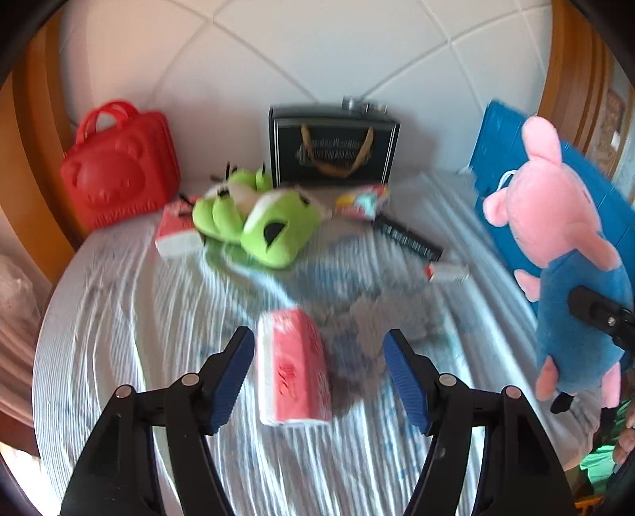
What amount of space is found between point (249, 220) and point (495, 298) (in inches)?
16.86

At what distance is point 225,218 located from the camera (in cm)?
33.4

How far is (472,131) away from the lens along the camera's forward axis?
0.60 m

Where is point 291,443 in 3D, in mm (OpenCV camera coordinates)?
(-29, 193, 217)

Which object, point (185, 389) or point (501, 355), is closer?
point (185, 389)

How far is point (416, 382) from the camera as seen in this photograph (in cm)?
7.1

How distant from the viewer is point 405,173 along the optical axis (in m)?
0.61

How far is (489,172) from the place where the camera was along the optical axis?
0.41 metres

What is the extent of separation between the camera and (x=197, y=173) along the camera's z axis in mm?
561

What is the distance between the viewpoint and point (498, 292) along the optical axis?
1.165ft

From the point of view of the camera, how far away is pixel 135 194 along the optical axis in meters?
0.40

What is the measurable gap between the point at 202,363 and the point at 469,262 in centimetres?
47.4

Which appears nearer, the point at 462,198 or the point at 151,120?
the point at 151,120

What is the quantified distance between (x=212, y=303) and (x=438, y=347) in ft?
1.07

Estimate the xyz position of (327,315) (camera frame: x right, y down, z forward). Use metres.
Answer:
(0.013, 0.065, 0.327)

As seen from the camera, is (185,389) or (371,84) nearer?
(185,389)

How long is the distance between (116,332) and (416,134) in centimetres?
84.9
